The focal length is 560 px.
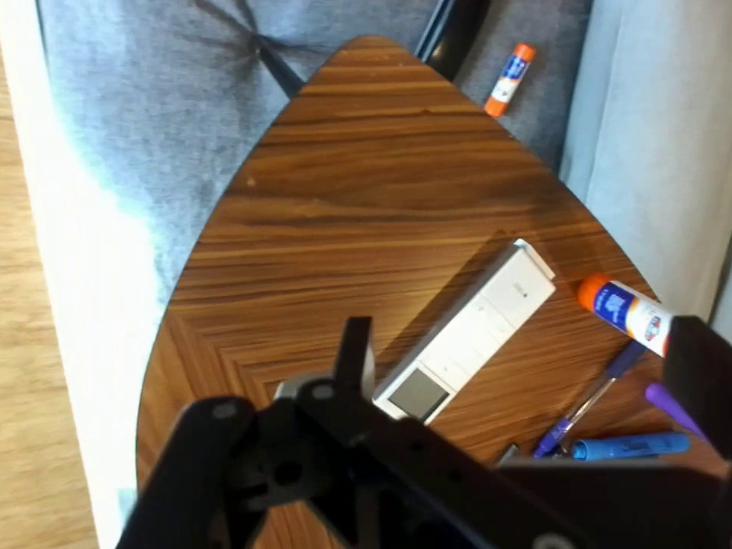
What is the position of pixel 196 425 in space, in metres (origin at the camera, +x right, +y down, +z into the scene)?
(-0.031, 0.028, 0.107)

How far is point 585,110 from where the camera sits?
0.79 meters

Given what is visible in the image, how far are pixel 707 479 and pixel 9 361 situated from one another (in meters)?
1.33

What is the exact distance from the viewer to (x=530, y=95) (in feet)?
2.69

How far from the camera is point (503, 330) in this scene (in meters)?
0.35

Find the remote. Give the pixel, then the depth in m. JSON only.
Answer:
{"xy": [470, 335], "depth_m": 0.343}

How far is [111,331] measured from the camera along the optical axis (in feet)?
2.63

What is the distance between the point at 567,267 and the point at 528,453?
0.15m

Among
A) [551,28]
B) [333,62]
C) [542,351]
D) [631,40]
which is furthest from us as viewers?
[551,28]

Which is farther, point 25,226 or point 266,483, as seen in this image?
point 25,226

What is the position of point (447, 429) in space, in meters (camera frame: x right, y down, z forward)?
(0.057, 0.108, 0.383)

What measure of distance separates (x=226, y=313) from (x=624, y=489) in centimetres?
24.4

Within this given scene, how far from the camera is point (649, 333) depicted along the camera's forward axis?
1.037ft

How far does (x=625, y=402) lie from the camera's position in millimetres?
437

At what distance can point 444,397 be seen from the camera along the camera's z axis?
1.177ft

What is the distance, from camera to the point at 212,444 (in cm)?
10.1

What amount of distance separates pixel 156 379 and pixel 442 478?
0.25 m

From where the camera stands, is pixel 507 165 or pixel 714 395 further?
pixel 507 165
